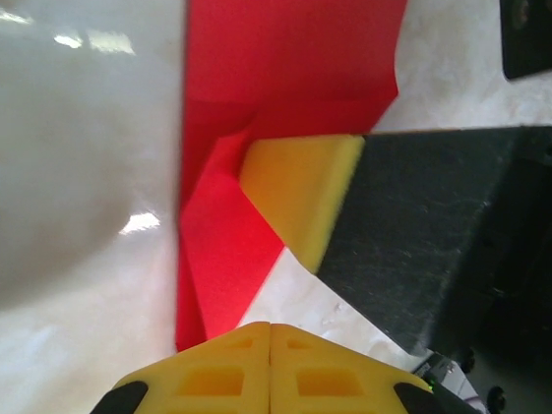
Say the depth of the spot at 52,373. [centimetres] ~10.3 cm
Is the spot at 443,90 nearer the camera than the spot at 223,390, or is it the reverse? the spot at 223,390
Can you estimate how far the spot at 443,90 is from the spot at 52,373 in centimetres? ~20.0 cm
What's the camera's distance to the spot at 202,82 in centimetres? ~9.8 cm
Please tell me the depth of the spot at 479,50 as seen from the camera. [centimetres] ~20.6 cm
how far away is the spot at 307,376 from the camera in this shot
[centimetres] ~7.1 cm
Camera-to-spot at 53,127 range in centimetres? ~7.9 cm
